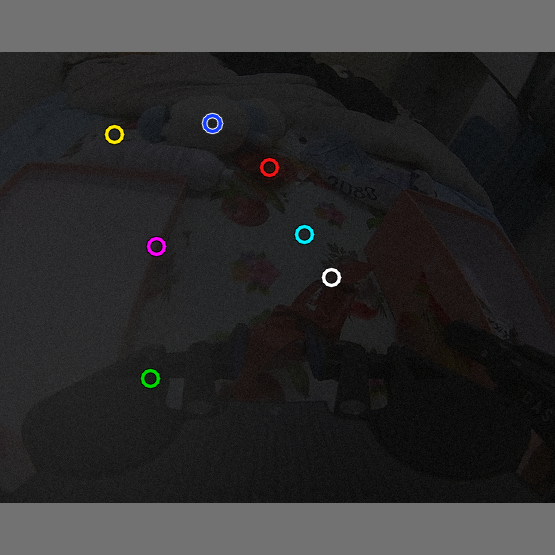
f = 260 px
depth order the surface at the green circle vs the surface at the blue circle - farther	The surface at the blue circle.
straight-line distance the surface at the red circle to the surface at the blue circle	4.7in.
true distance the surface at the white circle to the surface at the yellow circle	20.2in.
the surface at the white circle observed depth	6.9in.
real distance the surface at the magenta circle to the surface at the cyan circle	7.9in.
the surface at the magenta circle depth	9.3in.
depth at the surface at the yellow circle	15.6in.
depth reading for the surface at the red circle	15.7in.
